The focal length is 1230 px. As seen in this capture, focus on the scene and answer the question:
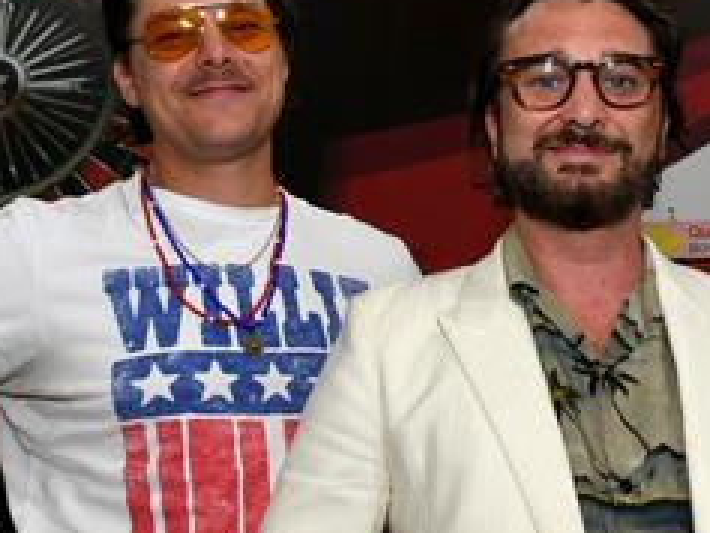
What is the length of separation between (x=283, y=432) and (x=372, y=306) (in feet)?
1.00

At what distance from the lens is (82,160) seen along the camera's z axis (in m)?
3.47

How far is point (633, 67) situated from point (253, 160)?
670mm

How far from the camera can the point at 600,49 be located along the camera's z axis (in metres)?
1.56

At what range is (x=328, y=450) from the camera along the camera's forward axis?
142 centimetres

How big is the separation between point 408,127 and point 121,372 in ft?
5.45

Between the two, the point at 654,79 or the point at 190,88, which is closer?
the point at 654,79

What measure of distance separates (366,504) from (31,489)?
0.66 meters

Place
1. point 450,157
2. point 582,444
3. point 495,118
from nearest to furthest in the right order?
1. point 582,444
2. point 495,118
3. point 450,157

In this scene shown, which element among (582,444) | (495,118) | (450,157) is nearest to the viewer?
(582,444)

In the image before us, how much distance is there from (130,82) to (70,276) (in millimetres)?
364

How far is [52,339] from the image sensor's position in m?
1.81

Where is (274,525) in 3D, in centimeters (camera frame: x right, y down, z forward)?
(-9, 29, 140)

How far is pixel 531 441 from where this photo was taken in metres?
1.34

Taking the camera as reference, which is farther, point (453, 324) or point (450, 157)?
point (450, 157)

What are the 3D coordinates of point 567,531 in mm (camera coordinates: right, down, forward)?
(225, 282, 1291)

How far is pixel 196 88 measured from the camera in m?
1.92

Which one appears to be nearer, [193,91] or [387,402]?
[387,402]

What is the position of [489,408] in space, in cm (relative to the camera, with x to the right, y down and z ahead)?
(15, 16, 137)

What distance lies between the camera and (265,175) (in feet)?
6.55

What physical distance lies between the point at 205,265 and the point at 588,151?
25.2 inches

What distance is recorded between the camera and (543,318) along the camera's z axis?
1.50m

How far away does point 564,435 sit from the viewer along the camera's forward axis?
4.63ft
